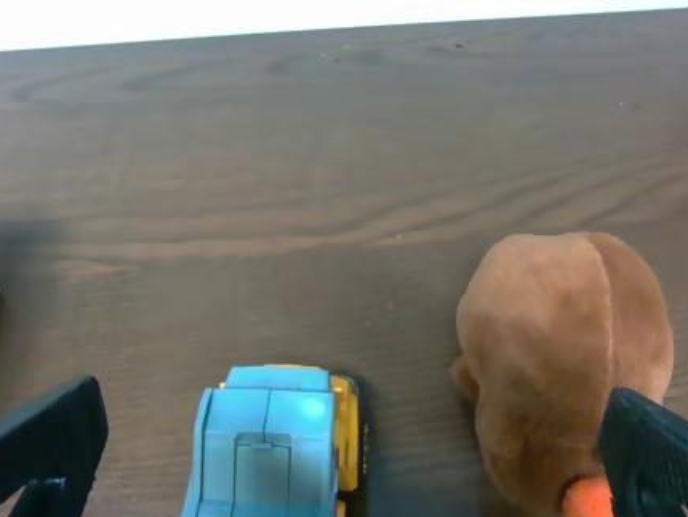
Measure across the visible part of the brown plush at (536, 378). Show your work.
Real size ≈ 9.0 cm
Edge pixels: (456, 378), (669, 378)
Size in the image = 669 − 456 = 213 px
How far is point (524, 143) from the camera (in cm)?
41.0
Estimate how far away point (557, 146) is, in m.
0.406
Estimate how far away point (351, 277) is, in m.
0.309
